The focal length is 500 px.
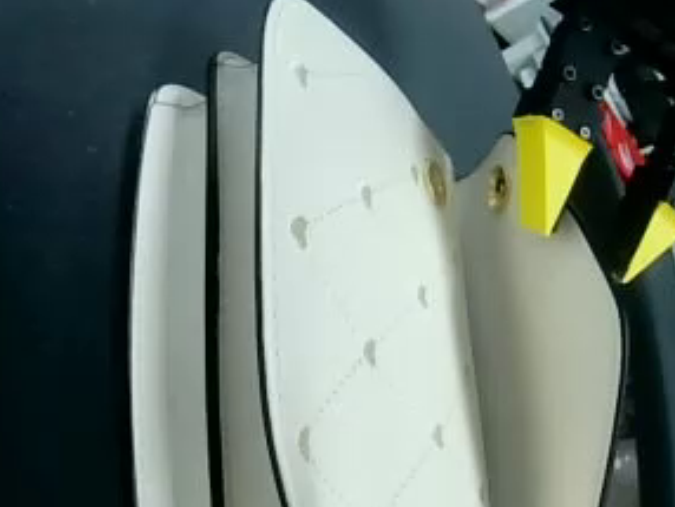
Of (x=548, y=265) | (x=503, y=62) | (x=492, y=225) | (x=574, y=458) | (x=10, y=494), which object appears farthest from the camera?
(x=503, y=62)

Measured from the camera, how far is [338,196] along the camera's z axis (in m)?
0.134

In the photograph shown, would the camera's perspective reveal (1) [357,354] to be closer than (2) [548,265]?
Yes

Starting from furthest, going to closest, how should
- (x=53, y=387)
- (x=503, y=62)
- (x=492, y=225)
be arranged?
(x=503, y=62), (x=492, y=225), (x=53, y=387)

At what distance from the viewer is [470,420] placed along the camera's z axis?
171 mm

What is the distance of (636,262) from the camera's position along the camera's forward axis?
170mm

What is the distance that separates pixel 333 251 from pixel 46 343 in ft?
0.270

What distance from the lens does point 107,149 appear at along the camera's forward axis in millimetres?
156

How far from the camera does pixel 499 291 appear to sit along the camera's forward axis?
0.185 metres

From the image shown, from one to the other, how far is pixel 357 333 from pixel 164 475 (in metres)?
0.065

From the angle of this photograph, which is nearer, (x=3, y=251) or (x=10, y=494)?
(x=10, y=494)

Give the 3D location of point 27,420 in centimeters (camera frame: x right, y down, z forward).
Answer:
(-8.2, 4.0, 10.8)

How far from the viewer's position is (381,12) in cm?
35.8

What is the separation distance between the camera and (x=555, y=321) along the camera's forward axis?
6.42 inches

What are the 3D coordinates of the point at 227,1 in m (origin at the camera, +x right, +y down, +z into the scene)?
(-0.053, -0.135, 0.234)

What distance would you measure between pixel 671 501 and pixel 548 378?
82.9 cm

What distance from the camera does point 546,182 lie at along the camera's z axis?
159 millimetres

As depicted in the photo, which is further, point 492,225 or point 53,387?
point 492,225

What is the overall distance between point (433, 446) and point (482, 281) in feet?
0.240

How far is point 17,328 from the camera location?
0.379 ft

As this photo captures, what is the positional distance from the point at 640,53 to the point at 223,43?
0.176 m

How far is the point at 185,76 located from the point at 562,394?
0.189 metres

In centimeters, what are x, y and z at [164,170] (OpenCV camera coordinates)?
(-5.7, -3.0, 16.0)
